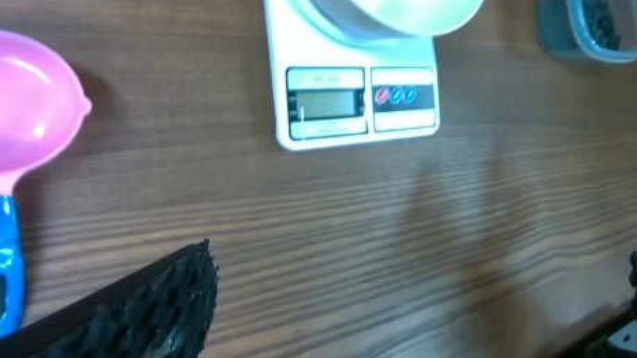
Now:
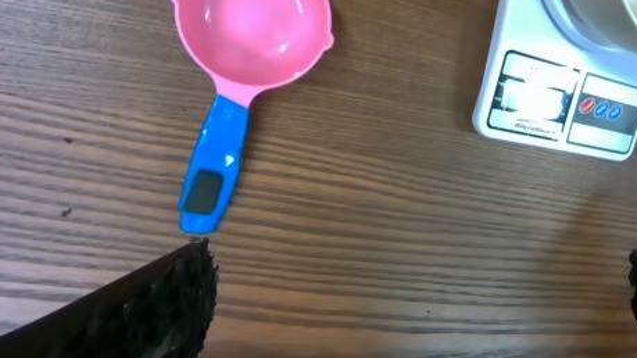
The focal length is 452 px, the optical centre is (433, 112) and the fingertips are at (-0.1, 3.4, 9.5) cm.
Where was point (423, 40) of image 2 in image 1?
[204, 82]
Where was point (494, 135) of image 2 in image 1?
[303, 146]
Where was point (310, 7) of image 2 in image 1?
[59, 81]
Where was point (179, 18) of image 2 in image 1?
out of view
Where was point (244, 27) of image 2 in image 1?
out of view
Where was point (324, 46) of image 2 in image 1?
[81, 114]
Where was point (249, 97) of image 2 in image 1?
[9, 186]
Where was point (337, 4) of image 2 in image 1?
[97, 71]
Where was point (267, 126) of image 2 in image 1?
[53, 210]
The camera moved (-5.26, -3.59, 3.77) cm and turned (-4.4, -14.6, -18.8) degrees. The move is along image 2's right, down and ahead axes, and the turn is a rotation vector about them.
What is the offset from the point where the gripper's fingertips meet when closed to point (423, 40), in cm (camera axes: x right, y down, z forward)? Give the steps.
In image 1: (204, 82)
Lens distortion: small
Corrected for the turn = (204, 82) rotated by (4.4, 14.6, 18.8) degrees = (356, 2)
Shift in x = 356 − 423 = -67 px
Pixels from centre = 356 − 433 = -77 px
Depth = (focal length × move right − pixels from centre × move ahead) / shift = (452 × (-5.26) − (-77) × 3.77) / (-67) = (-2377.52 − (-290.29)) / (-67) = -2087.23 / (-67) = 31.2 cm
Right of the camera = (x − centre x) × depth / focal length = (423 − 433) × 31.2 / 452 = -0.7 cm
Down from the camera = (y − centre y) × depth / focal length = (40 − 112) × 31.2 / 452 = -5.0 cm
From the fingertips = (right, down, depth) − fingertips = (-0.7, -5.0, 31.2) − (-0.1, 3.4, 9.5) = (-0.6, -8.4, 21.7) cm
Between the fingers? no
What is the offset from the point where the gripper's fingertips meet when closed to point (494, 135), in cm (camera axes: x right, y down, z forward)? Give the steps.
In image 1: (303, 146)
Lens distortion: small
Corrected for the turn = (303, 146) rotated by (4.4, 14.6, 18.8) degrees = (421, 87)
Shift in x = 421 − 494 = -73 px
Pixels from centre = 421 − 433 = -12 px
Depth = (focal length × move right − pixels from centre × move ahead) / shift = (452 × (-5.26) − (-12) × 3.77) / (-73) = (-2377.52 − (-45.24)) / (-73) = -2332.28 / (-73) = 31.9 cm
Right of the camera = (x − centre x) × depth / focal length = (494 − 433) × 31.9 / 452 = 4.3 cm
Down from the camera = (y − centre y) × depth / focal length = (135 − 112) × 31.9 / 452 = 1.6 cm
From the fingertips = (right, down, depth) − fingertips = (4.3, 1.6, 31.9) − (-0.1, 3.4, 9.5) = (4.4, -1.8, 22.4) cm
Between the fingers? no
